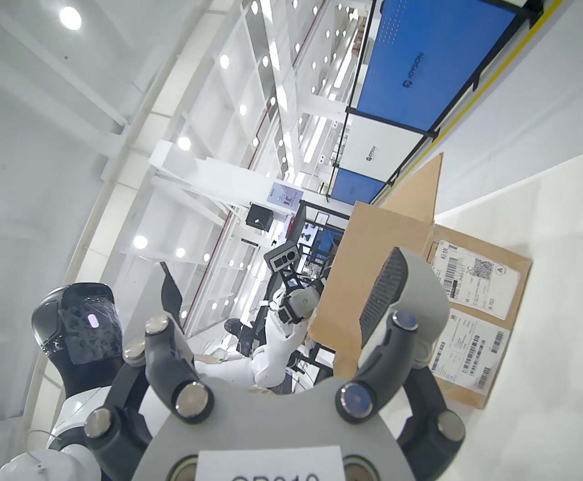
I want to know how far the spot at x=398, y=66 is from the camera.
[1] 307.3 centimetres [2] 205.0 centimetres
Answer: 2
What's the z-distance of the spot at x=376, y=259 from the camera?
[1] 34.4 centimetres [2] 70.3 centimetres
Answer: 1
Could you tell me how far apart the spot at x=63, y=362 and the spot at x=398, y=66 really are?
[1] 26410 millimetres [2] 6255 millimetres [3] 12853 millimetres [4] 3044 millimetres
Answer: 4
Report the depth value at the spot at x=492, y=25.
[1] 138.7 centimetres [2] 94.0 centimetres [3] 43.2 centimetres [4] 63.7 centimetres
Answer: 1
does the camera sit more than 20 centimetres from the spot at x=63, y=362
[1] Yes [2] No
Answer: 1
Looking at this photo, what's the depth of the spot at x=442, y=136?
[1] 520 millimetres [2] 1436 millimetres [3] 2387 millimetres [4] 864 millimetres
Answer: 3
